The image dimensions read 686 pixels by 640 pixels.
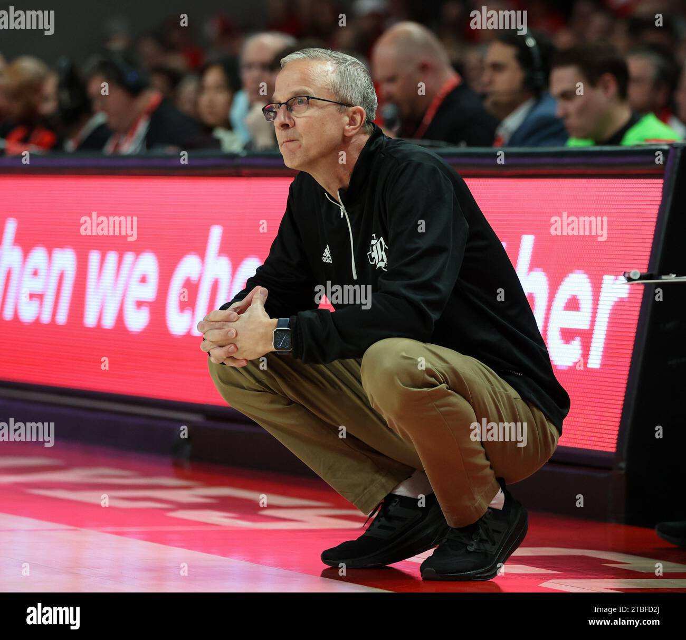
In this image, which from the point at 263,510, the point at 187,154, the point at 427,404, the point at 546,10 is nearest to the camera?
the point at 427,404

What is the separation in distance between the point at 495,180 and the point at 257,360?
8.61 feet

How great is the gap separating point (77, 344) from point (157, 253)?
82 cm

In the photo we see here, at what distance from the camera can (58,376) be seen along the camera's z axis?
11.8m

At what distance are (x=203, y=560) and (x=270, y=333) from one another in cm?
90

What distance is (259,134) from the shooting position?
14.7 m

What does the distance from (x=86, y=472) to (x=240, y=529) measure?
2302 mm

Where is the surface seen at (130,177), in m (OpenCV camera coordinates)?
(-1.03, -0.69, 11.46)

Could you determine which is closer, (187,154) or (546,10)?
(187,154)

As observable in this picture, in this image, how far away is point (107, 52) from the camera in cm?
1773

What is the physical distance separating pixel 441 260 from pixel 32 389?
612 centimetres

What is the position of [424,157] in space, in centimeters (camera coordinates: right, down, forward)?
(22, -45, 651)

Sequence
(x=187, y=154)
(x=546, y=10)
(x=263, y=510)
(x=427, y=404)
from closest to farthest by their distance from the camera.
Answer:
(x=427, y=404), (x=263, y=510), (x=187, y=154), (x=546, y=10)

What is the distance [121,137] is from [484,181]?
793cm

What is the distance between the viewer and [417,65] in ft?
44.8

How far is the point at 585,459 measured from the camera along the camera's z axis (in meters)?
8.67

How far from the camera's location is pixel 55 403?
11.8 m

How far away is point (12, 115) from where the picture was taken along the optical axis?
20.0m

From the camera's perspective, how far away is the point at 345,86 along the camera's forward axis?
6684mm

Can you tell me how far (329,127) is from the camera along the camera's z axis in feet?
21.8

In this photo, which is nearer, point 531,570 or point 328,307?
point 531,570

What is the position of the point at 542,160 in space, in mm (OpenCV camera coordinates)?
(767, -611, 9062)

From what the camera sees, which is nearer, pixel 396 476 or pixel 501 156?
pixel 396 476
